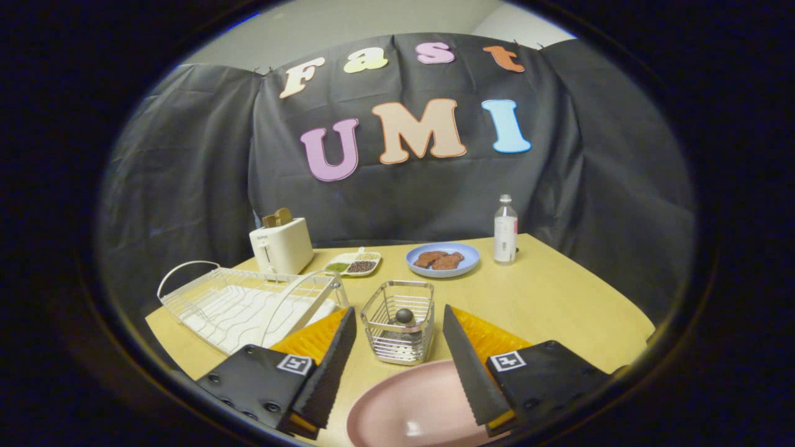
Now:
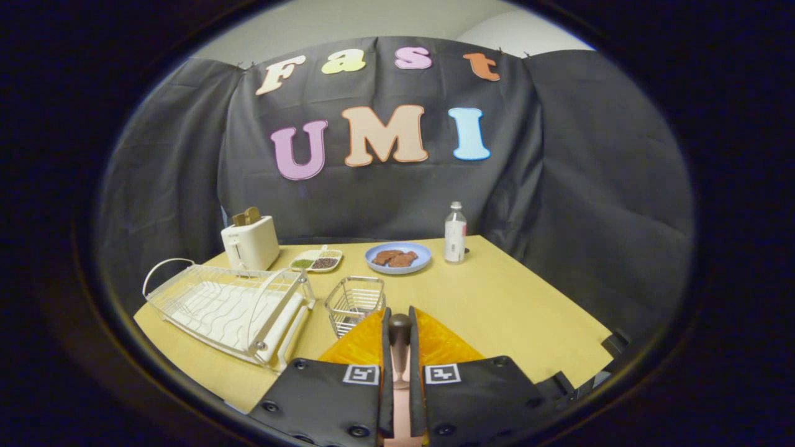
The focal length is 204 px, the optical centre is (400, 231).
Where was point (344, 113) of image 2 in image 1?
[374, 110]
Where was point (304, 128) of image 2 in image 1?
[334, 127]
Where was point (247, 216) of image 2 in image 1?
[278, 217]
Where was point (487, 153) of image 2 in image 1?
[527, 144]
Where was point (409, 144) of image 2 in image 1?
[446, 138]
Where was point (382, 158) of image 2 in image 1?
[419, 154]
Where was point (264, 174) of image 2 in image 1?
[296, 176]
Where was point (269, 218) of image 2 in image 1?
[302, 220]
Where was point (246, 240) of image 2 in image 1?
[276, 242]
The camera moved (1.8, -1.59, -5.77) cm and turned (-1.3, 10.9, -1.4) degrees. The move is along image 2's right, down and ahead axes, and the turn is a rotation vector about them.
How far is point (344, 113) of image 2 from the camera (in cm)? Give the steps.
Same point in image 1: (374, 110)
Lens distortion: too large to triangulate
Estimated depth: about 76.1 cm
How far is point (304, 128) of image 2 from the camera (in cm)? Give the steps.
Same point in image 1: (334, 127)
Lens distortion: too large to triangulate
Estimated depth: about 76.5 cm
